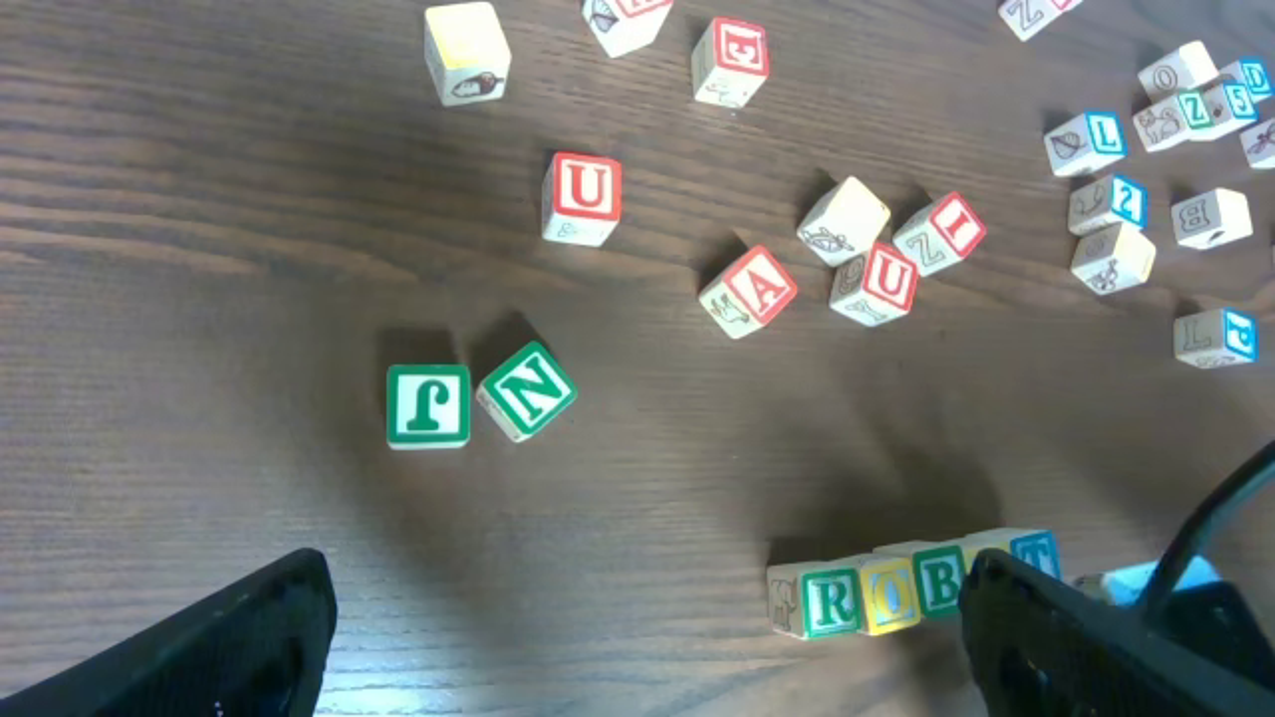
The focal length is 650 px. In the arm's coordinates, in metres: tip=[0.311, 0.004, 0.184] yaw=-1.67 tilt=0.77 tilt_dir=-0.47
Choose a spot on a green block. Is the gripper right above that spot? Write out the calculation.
Green block: at (427, 389)
Going straight down, the gripper lands at: (488, 544)
Gap right in the image ≈ -0.030 m
Gap up in the image ≈ 0.058 m
Image right, in the arm's axes = (cos(yaw), sin(yaw)) = (cos(-1.67), sin(-1.67)) = (-0.099, -0.995)
Image up, in the arm's axes = (-sin(yaw), cos(yaw)) = (0.995, -0.099)
Move = gap right × image right + gap up × image up = -0.030 × (-0.099, -0.995) + 0.058 × (0.995, -0.099) = (0.061, 0.024) m
Target = tip + move = (0.311, 0.004) + (0.061, 0.024) = (0.372, 0.028) m
Distance to move = √(0.061² + 0.024²) = 0.066 m
Lined up (within 0.02 m)? 0.066 ≥ 0.02, so no
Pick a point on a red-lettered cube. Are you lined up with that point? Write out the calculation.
Red-lettered cube: at (582, 192)
Going straight down, the gripper lands at: (488, 544)
Gap right in the image ≈ 0.027 m
Gap up in the image ≈ 0.151 m
Image right, in the arm's axes = (cos(yaw), sin(yaw)) = (cos(-1.67), sin(-1.67)) = (-0.099, -0.995)
Image up, in the arm's axes = (-sin(yaw), cos(yaw)) = (0.995, -0.099)
Move = gap right × image right + gap up × image up = 0.027 × (-0.099, -0.995) + 0.151 × (0.995, -0.099) = (0.148, -0.042) m
Target = tip + move = (0.311, 0.004) + (0.148, -0.042) = (0.459, -0.038) m
Distance to move = √(0.148² + (-0.042)²) = 0.154 m
Lined up (within 0.02 m)? 0.154 ≥ 0.02, so no
